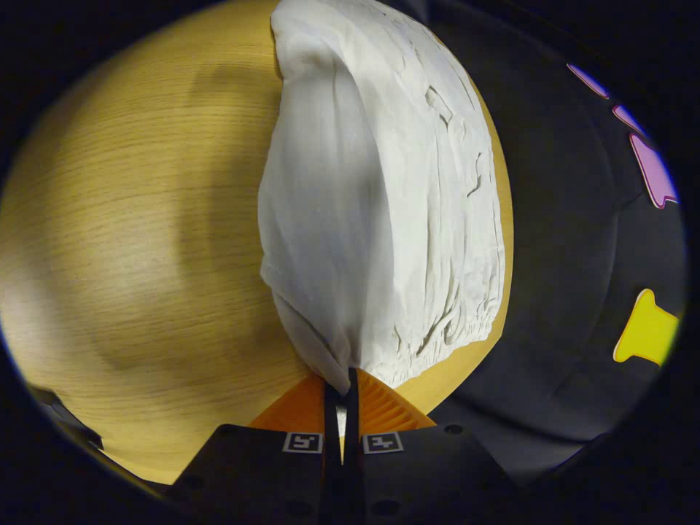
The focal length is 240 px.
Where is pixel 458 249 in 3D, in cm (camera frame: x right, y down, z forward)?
(9.9, -1.4, 19.8)

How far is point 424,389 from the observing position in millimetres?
227

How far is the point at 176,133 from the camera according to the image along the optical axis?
65 mm

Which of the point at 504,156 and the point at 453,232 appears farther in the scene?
the point at 504,156

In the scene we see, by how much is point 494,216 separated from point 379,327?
0.26m

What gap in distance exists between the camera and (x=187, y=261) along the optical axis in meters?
0.08

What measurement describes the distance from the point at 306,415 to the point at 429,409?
28.8 cm

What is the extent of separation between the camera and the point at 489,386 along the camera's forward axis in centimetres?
41.4

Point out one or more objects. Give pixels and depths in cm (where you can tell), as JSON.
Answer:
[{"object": "elastic waistband", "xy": [339, 365]}, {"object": "table", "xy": [142, 241], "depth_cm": 6.5}, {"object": "trousers", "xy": [390, 211]}]

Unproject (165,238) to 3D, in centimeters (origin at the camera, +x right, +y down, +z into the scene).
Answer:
(-7.3, -1.2, 7.2)

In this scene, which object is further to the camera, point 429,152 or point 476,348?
point 476,348

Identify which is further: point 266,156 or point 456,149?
point 456,149

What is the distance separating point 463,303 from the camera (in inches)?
8.44

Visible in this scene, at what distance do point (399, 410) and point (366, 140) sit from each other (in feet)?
0.48

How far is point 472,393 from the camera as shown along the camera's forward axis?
43.0cm

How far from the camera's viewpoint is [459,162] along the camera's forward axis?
0.674 ft

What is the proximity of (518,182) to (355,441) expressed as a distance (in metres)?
0.53

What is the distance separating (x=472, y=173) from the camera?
0.753 ft
